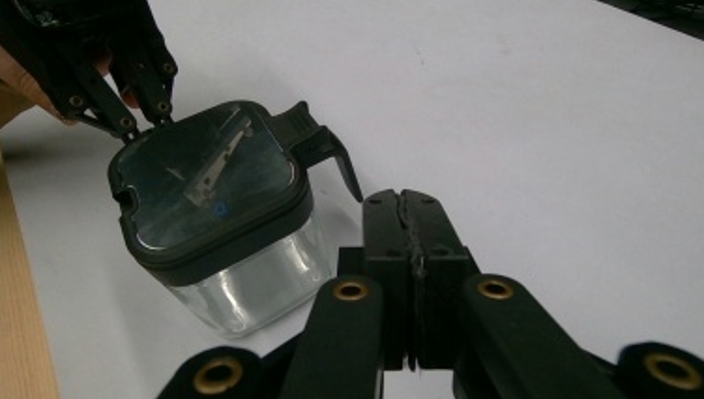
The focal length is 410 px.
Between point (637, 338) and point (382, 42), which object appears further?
point (382, 42)

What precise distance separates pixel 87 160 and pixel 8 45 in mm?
135

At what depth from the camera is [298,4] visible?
0.419 m

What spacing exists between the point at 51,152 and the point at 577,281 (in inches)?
14.75

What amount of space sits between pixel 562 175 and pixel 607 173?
0.028 m

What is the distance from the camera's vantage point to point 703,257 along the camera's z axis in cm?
21.6

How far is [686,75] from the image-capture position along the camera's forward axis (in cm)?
30.2

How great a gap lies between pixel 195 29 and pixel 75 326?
0.299m

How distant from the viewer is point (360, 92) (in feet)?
1.067

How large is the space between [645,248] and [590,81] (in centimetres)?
14.8

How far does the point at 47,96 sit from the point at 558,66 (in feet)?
1.122

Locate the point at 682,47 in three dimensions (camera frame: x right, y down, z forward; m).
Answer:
(0.271, -0.124, 0.322)

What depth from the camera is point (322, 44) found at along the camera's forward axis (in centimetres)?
37.1

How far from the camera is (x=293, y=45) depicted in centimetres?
37.4

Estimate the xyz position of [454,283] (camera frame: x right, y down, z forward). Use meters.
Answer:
(0.019, 0.016, 0.077)

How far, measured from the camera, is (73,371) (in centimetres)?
21.3

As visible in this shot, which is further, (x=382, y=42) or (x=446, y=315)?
(x=382, y=42)

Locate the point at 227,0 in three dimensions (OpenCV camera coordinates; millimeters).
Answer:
(-133, -213, 436)

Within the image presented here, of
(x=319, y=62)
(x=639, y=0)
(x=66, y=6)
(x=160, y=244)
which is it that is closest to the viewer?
(x=160, y=244)

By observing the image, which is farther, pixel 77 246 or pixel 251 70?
pixel 251 70

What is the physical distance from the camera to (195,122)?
0.192 metres

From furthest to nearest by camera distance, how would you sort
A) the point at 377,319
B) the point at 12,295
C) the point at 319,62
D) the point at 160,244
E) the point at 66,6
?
1. the point at 319,62
2. the point at 12,295
3. the point at 66,6
4. the point at 160,244
5. the point at 377,319

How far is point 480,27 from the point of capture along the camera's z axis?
365mm
